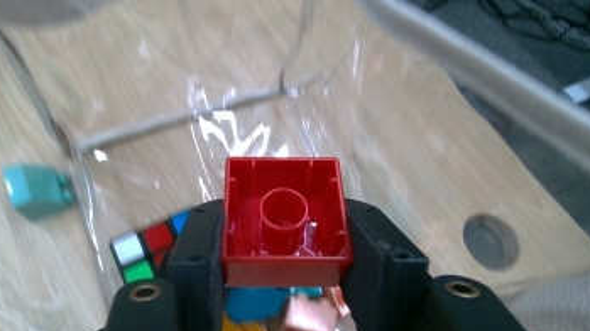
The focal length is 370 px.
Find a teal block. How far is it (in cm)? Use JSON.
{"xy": [36, 184], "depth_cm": 25.7}
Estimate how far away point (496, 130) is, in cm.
35.7
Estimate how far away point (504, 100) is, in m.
0.10
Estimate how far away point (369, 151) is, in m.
0.33
